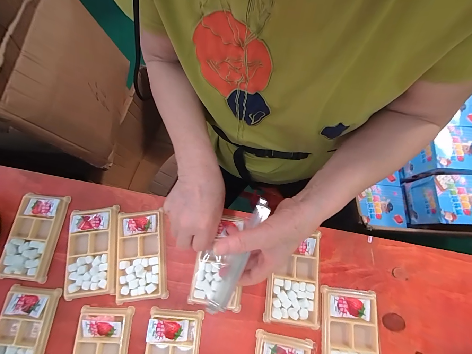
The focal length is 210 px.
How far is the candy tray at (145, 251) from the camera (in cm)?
33.8
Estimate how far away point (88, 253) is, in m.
0.335
